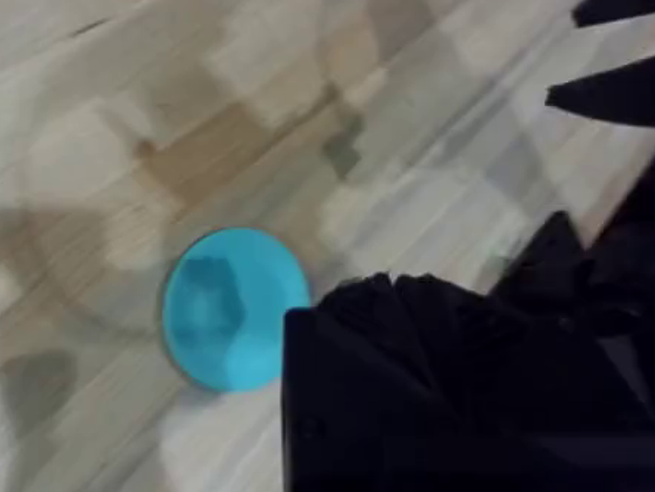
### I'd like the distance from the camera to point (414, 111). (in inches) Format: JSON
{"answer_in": 19.8}

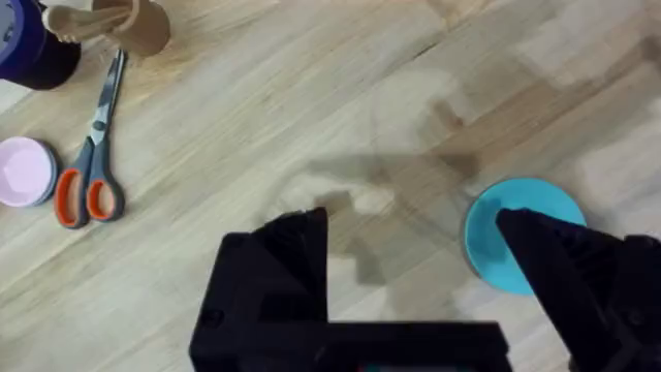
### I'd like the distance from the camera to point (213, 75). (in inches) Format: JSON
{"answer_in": 16.6}

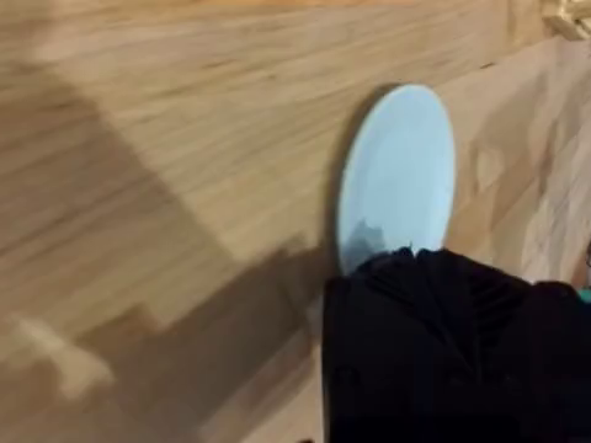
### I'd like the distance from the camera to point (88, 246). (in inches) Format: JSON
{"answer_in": 4.5}

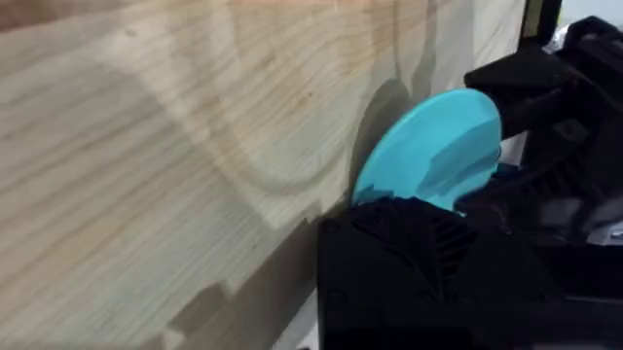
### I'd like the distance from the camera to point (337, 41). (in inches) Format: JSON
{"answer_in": 5.9}

